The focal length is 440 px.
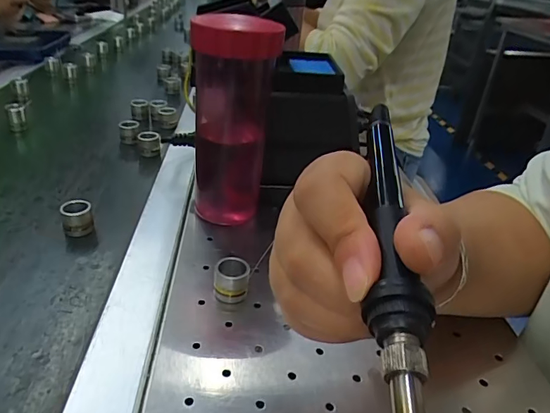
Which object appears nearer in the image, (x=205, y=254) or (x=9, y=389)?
(x=9, y=389)

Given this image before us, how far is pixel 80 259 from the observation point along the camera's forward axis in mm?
337

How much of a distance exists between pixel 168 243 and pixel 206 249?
3.2cm

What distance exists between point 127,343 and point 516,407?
267 mm

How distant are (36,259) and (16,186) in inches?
5.50

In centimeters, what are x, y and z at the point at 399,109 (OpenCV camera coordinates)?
(26.5, -20.7, 94.3)

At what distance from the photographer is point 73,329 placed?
0.275 m

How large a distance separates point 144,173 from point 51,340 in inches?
9.51

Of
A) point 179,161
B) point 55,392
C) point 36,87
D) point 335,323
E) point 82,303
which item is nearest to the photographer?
point 335,323

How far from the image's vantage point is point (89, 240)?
36.1cm

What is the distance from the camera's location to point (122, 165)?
0.503 metres

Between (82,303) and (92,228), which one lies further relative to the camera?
(92,228)

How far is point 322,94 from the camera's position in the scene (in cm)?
41.9

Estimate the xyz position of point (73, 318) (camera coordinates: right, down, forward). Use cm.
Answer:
(-13.4, 7.4, 28.4)

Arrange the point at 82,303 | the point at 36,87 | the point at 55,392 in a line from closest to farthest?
the point at 55,392 → the point at 82,303 → the point at 36,87

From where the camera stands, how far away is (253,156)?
37.9 cm

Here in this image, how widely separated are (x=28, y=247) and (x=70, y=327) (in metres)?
0.109

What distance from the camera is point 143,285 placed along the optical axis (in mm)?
305

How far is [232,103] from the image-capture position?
1.405ft

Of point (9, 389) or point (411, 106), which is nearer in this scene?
point (9, 389)

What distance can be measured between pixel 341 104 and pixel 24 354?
1.095 ft

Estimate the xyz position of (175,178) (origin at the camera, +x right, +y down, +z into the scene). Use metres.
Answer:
(-0.107, -0.030, 0.462)

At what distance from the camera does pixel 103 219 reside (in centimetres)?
39.9
